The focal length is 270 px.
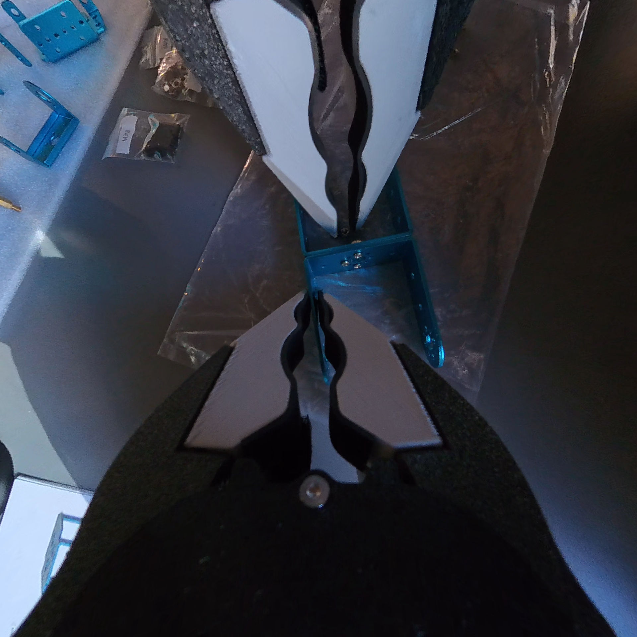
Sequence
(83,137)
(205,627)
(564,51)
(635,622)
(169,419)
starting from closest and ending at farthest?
(205,627) → (169,419) → (635,622) → (564,51) → (83,137)

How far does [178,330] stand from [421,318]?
5.57 inches

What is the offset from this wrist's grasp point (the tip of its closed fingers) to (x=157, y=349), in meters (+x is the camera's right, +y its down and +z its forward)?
(-0.098, 0.033, 0.010)

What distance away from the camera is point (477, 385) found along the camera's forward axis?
13.8 cm

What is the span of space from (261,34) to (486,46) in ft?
0.609

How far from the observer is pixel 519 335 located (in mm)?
140

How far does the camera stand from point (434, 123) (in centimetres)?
16.9

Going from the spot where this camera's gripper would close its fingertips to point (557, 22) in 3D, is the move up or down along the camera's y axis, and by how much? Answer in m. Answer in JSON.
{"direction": "up", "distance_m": 0.174}

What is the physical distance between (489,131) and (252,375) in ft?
0.649

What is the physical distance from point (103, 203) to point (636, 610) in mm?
359

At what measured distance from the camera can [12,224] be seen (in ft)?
0.626

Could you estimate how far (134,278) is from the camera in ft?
0.571

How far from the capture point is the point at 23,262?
0.185m

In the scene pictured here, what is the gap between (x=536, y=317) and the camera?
14.0 cm

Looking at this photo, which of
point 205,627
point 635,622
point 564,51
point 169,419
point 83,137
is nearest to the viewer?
point 205,627

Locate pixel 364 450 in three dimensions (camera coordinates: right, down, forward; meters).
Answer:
(0.012, 0.035, 0.070)

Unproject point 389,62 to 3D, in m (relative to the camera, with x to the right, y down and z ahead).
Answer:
(0.023, -0.083, 0.087)

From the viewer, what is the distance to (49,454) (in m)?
0.158

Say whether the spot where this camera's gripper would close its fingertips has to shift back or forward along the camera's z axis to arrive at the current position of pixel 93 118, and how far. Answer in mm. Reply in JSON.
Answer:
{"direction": "forward", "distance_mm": 50}

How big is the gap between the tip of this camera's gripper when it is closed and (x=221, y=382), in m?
0.085

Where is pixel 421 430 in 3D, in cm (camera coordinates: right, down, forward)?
(2.6, 2.8, 6.7)

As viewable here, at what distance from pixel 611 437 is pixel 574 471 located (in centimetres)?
2.4

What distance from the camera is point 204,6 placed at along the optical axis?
70 mm

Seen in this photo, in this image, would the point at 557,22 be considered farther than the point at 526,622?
Yes

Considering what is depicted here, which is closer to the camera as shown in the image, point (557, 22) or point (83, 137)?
point (557, 22)

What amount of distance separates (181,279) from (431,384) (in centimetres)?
15.7

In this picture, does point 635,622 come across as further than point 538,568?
Yes
